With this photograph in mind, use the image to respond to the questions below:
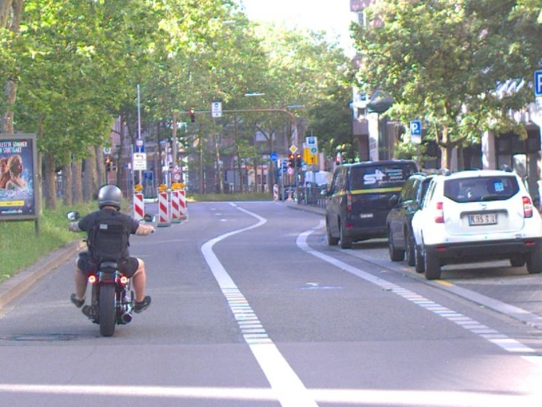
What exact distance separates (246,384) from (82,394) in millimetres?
1529

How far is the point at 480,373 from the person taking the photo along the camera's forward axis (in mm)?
19724

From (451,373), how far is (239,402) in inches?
128

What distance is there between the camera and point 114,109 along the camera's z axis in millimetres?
69217

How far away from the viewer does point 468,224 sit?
3505cm

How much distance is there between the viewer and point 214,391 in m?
18.1

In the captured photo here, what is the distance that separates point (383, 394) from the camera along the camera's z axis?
17536 mm

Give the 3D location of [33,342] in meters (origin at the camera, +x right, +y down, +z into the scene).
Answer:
(-2.49, 1.44, 24.29)

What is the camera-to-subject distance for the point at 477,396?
17.4m

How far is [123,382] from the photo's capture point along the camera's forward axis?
749 inches

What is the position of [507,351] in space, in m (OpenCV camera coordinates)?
(2.25, 1.40, 22.21)

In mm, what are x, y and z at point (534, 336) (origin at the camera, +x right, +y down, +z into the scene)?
(2732, 1362, 24158)

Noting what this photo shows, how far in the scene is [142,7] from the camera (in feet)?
218

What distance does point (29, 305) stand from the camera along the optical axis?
1226 inches
